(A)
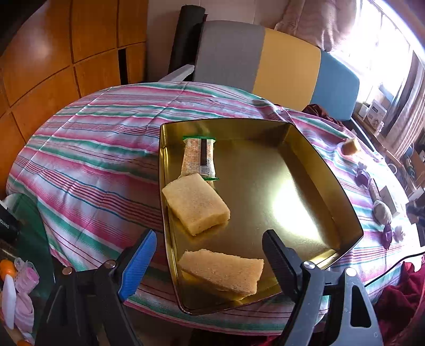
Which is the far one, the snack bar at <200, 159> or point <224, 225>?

snack bar at <200, 159>

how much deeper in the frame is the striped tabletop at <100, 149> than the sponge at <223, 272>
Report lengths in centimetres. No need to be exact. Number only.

16

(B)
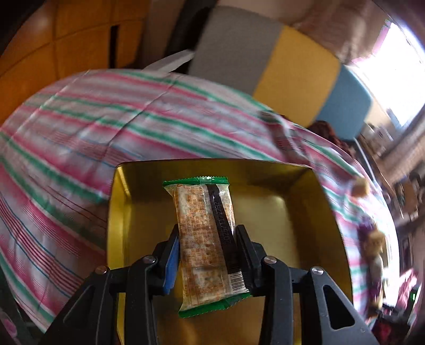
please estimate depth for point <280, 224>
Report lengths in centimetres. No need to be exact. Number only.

22

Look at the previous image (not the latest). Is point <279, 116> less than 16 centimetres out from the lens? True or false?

false

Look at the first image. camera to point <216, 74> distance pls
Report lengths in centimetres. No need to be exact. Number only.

82

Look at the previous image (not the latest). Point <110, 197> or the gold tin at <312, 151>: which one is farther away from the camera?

gold tin at <312, 151>

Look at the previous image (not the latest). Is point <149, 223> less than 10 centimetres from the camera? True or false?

false

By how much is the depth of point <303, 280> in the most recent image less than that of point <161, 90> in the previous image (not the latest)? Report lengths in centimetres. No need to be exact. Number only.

38

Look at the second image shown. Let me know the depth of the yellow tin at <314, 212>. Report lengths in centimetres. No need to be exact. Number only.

22

